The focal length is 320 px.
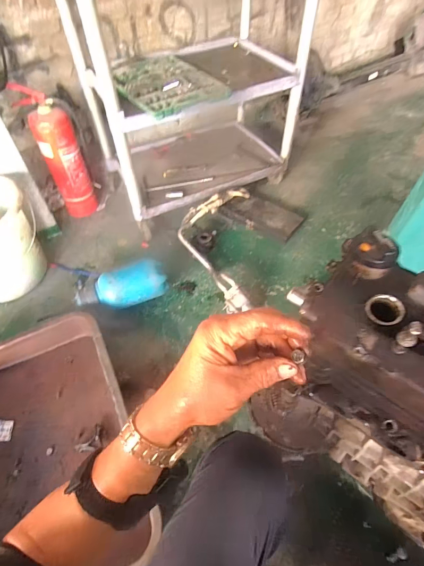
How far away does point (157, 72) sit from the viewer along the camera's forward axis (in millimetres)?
1036

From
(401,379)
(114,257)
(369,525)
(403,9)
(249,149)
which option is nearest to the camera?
(401,379)

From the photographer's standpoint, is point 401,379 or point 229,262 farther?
point 229,262

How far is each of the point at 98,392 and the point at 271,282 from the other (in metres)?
0.638

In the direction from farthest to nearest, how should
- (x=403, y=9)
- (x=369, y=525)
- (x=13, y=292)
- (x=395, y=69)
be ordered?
(x=395, y=69) → (x=403, y=9) → (x=13, y=292) → (x=369, y=525)

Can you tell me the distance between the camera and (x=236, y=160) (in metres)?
1.307

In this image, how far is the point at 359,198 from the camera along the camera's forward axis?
1321 mm

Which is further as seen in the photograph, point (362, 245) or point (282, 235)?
point (282, 235)

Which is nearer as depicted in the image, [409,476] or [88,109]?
[409,476]

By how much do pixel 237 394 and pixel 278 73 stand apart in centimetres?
123.7

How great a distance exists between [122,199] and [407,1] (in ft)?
6.389

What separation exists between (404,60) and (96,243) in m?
2.209

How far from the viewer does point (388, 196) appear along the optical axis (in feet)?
4.278

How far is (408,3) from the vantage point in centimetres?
178.8

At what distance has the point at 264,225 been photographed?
48.73 inches

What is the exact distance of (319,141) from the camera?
1.737 m

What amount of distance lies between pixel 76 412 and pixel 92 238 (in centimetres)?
67.1

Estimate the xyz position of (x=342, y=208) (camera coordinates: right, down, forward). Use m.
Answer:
(0.528, -0.300, 1.287)

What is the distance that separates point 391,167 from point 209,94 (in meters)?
0.980

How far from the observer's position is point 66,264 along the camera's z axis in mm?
1150

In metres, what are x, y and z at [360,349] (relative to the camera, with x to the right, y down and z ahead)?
(0.144, 0.065, 0.309)

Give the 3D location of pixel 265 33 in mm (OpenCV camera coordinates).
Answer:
(260, -1216, 1551)
